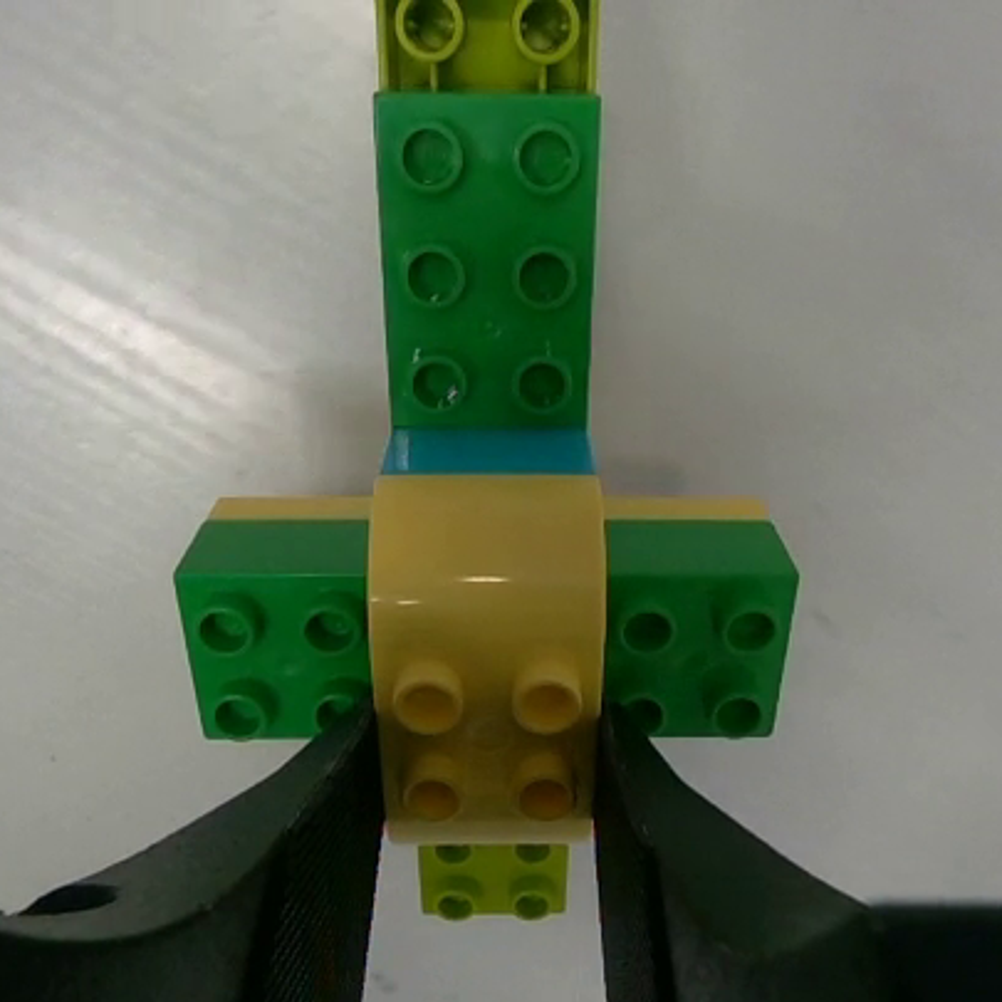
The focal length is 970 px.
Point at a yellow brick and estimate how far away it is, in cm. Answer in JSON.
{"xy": [483, 632], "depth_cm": 12.8}
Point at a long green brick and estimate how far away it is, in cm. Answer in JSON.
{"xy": [488, 273], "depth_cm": 13.9}
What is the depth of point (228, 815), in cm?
9.8
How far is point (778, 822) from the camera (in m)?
0.280
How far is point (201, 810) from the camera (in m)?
0.253
